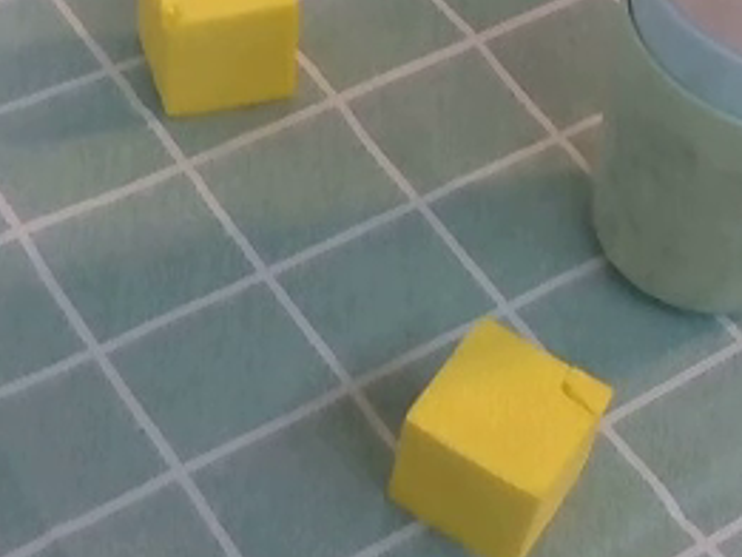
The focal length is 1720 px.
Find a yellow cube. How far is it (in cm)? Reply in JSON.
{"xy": [496, 439], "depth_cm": 37.4}
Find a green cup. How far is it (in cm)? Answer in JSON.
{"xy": [717, 211], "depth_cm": 39.9}
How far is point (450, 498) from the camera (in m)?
0.39
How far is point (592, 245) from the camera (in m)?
0.46
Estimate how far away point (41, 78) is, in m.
0.47
